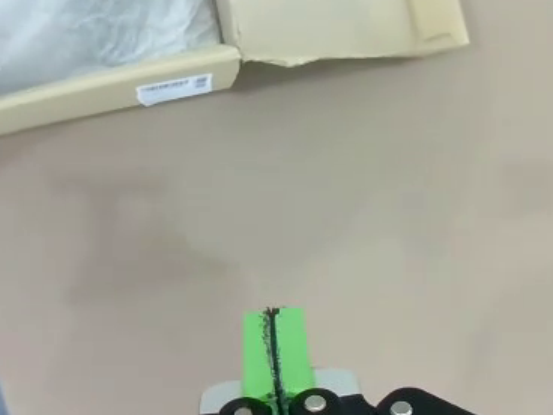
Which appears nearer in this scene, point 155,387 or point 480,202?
point 155,387

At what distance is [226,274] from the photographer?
0.44 meters

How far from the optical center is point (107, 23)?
1.108 ft

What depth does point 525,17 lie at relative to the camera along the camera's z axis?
48.0 centimetres

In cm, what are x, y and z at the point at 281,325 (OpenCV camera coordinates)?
(0.1, 2.9, 13.2)

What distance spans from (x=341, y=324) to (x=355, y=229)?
82mm

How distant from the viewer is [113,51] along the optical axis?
344mm

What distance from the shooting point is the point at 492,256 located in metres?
0.48

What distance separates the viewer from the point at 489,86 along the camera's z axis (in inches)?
18.68

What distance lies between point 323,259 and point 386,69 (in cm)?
17.0

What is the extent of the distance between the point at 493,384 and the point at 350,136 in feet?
0.93

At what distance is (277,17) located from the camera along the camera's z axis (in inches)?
12.72

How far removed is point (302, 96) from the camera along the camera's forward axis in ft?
1.45

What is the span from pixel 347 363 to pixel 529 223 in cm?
21.8

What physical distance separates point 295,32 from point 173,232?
0.616 feet

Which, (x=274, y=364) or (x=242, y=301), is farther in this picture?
(x=242, y=301)

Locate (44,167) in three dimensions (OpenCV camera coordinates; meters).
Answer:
(-0.184, -0.030, 0.407)

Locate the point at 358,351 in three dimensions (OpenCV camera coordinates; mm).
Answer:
(72, 125, 462)

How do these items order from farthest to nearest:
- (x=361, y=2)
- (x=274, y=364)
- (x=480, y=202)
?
(x=480, y=202), (x=361, y=2), (x=274, y=364)

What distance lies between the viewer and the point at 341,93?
17.63 inches

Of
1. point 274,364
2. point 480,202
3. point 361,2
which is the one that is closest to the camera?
point 274,364

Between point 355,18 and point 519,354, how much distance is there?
0.36 metres

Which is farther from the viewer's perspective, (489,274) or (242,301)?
(489,274)
